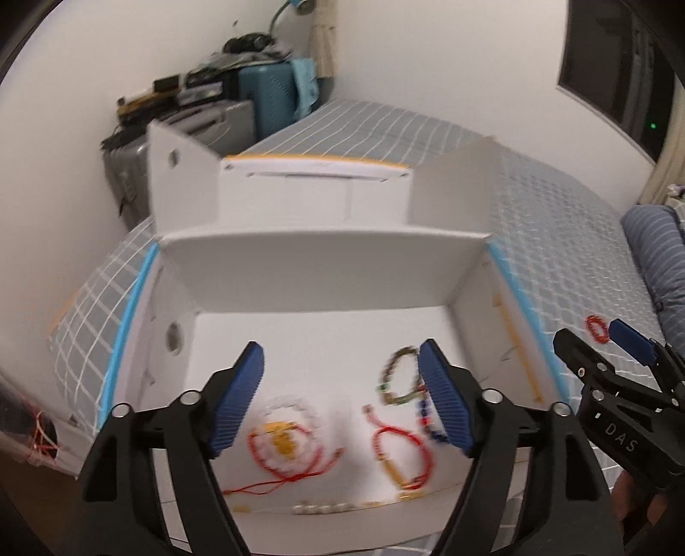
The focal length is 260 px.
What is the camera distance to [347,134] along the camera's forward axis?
78.0 cm

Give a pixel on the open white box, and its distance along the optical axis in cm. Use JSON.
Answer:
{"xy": [325, 273], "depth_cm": 25.8}

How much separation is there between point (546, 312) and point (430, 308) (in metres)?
0.231

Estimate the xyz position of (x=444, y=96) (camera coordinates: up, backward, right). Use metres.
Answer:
(0.769, -0.838, 0.432)

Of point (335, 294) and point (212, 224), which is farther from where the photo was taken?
point (212, 224)

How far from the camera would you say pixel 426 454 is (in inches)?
8.05

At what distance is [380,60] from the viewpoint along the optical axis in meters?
0.816

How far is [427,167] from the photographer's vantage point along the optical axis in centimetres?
39.1

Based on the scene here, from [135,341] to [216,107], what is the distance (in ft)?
2.361

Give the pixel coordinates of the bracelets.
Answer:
(282, 440)

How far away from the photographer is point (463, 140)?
81.2cm

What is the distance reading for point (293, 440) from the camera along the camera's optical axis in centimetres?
20.7

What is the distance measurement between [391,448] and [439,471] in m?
0.058

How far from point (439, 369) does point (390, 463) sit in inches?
6.95

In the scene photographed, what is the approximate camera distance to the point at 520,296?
0.198 meters

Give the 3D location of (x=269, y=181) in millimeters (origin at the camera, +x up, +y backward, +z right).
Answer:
(164, -404, -118)

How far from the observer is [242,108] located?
62.6 centimetres

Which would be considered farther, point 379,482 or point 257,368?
point 379,482
